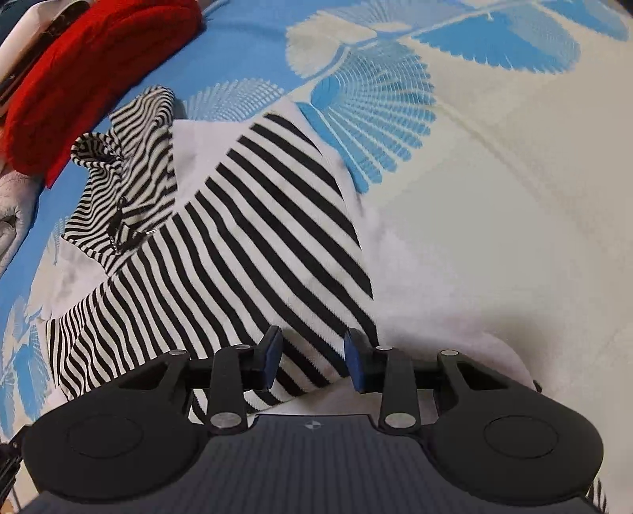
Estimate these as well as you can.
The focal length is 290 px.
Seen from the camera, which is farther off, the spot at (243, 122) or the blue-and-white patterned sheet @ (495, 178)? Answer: the spot at (243, 122)
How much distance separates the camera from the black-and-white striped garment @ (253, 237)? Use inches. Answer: 8.3 in
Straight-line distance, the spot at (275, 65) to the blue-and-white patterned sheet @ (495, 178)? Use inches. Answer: 11.6 in
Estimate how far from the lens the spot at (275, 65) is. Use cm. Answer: 31.3 cm
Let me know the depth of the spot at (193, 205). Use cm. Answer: 24.8 cm
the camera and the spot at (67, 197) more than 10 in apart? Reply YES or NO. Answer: YES
